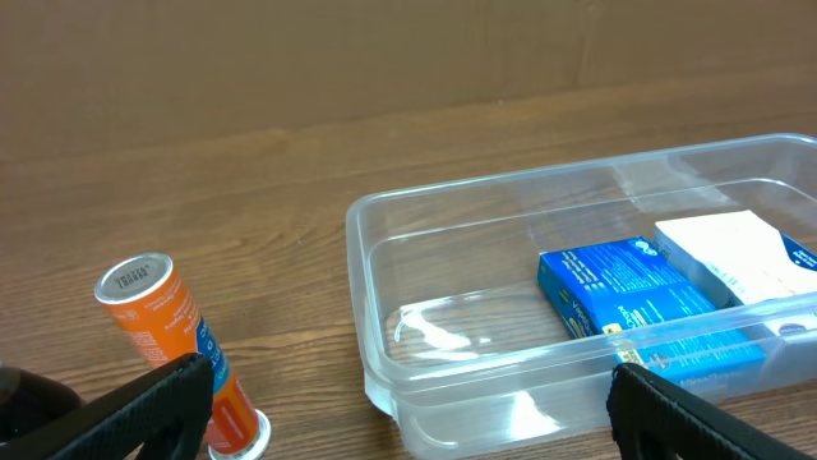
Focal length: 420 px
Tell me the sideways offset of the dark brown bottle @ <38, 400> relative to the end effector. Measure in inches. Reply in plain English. Relative to the jaws, the side-to-side position of the dark brown bottle @ <38, 400> is 6.8in left.
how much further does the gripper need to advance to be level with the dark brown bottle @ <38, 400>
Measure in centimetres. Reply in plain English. Along the tool axis, the dark brown bottle @ <38, 400> sits beyond the tool tip by 6.5cm.
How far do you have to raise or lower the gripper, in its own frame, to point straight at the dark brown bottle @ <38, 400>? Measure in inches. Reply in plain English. For the arm to point straight at the dark brown bottle @ <38, 400>, its up/down shift in the gripper's frame is 3.2in down.
